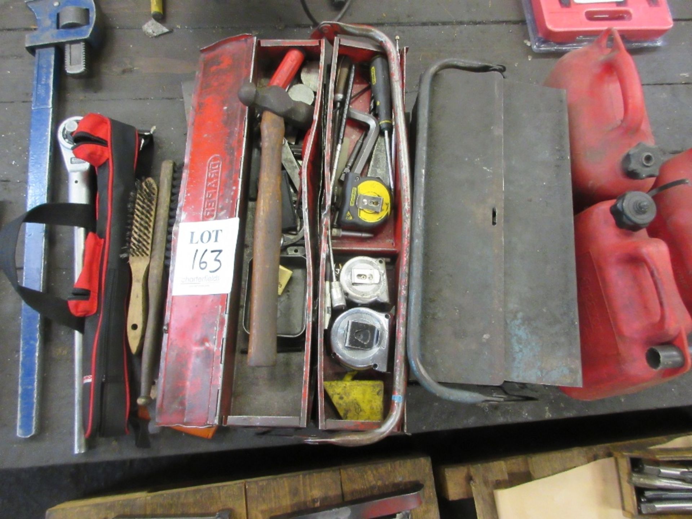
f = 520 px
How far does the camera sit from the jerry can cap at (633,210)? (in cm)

50.4 cm

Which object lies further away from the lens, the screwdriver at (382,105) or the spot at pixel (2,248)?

the screwdriver at (382,105)

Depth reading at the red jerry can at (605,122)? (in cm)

57.1 cm

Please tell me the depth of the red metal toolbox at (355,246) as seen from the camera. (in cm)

59.8 cm

